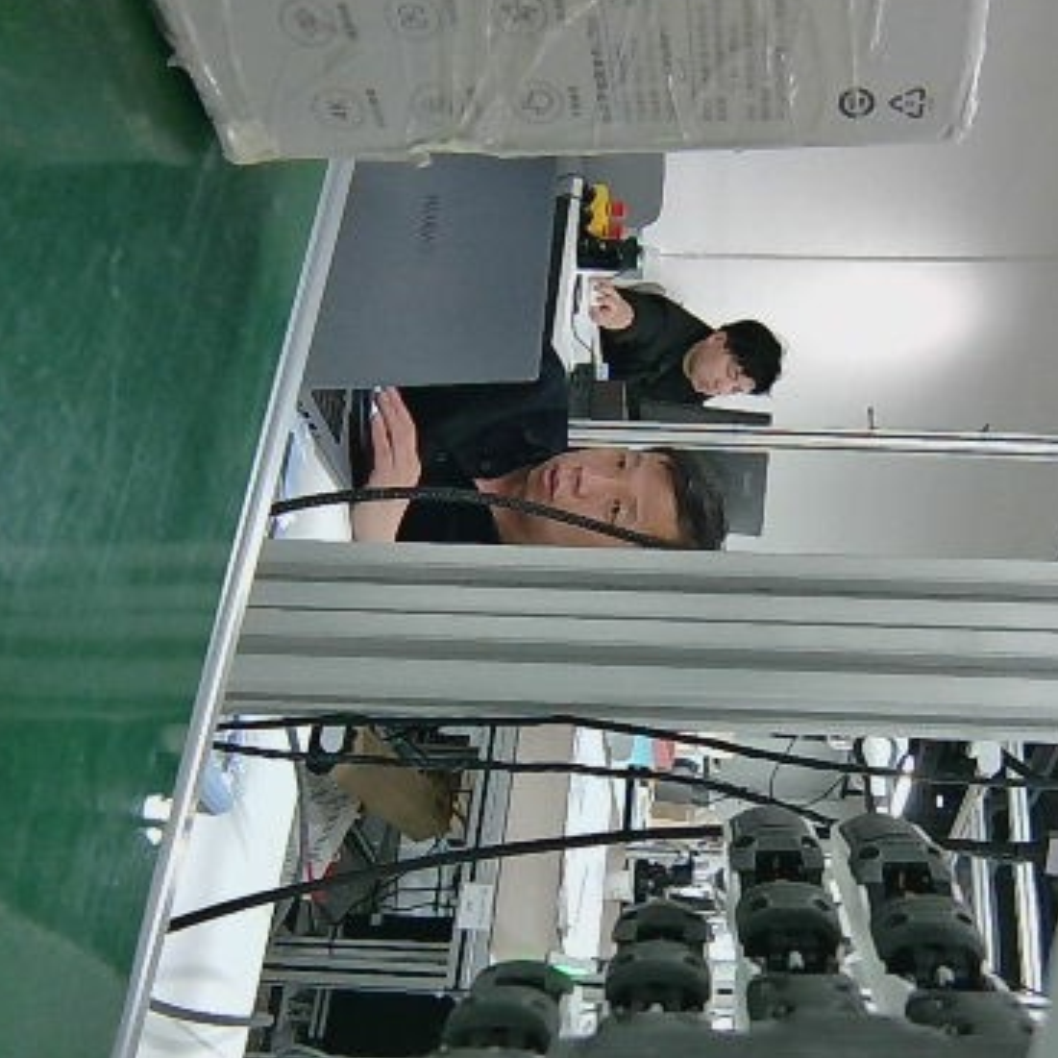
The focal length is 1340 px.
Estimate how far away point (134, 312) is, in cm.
26.3
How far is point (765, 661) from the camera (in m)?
0.47
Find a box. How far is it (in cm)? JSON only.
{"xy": [318, 61], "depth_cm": 27.4}
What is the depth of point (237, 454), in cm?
32.2
